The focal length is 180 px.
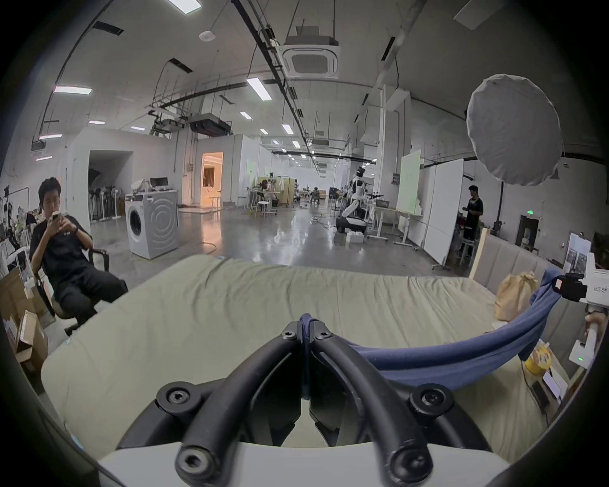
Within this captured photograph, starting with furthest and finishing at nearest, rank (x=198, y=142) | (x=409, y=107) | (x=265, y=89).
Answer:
(x=198, y=142)
(x=409, y=107)
(x=265, y=89)

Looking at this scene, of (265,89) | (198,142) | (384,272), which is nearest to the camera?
(384,272)

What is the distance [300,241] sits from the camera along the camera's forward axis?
3.291 m

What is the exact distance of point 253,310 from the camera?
0.607m

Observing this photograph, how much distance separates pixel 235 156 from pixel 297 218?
12.165ft

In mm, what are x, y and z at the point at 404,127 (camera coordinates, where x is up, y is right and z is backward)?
(3958, 3384, -4674)

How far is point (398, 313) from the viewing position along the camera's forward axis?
0.641 m

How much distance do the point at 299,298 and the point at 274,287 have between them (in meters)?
0.134

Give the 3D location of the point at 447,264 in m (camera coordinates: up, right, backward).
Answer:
(-0.366, 2.625, -2.660)

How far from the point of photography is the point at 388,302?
712 mm

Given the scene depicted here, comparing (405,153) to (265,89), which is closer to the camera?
(265,89)

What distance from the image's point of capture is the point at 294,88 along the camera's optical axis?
4.963m

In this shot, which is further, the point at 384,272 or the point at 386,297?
the point at 384,272

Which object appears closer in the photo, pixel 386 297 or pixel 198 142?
pixel 386 297

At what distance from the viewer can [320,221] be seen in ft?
16.911

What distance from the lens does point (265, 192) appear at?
5.895 m

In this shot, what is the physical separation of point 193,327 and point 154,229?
6.634 feet

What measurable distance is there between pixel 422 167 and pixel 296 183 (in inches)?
189.20

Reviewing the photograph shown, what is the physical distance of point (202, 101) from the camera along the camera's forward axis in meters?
4.666

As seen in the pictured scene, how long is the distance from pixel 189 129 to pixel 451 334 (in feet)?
27.568

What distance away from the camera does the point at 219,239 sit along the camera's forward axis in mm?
2970

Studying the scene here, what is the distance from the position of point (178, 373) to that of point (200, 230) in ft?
12.295

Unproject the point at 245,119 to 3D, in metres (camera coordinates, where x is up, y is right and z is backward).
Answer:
(5.221, -2.499, -6.133)
